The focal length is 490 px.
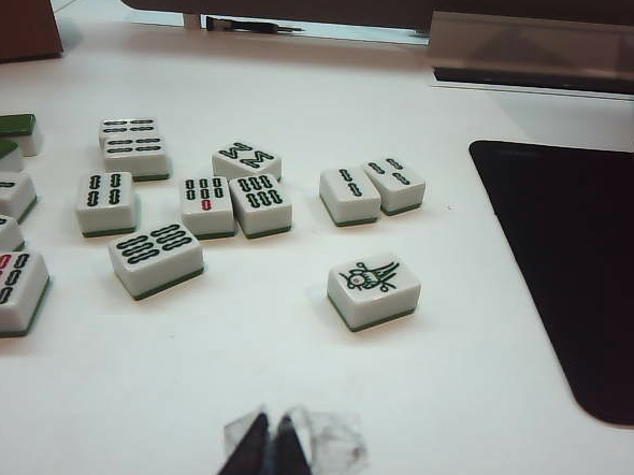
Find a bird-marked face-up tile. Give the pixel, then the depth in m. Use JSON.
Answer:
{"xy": [372, 289], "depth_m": 0.263}

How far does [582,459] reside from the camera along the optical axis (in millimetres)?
217

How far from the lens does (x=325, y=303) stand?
28.2 cm

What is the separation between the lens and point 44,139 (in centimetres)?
41.6

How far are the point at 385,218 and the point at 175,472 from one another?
0.709ft

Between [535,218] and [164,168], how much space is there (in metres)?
0.280

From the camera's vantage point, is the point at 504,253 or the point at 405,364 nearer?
the point at 405,364

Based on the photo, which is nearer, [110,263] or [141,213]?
[110,263]

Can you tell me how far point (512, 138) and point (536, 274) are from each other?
20.8 centimetres

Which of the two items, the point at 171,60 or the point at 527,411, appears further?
the point at 171,60

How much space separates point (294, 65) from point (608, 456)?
0.513m

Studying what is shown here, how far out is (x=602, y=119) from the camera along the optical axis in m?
0.522

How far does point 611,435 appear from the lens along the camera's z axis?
0.743ft

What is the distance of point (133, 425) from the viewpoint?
0.217m

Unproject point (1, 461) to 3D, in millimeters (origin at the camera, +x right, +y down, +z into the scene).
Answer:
(-130, 92, 201)

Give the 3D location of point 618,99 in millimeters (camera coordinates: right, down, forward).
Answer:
(354, -162, 574)

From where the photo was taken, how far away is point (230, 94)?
1.694 feet

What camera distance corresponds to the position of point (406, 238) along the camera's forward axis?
336 mm
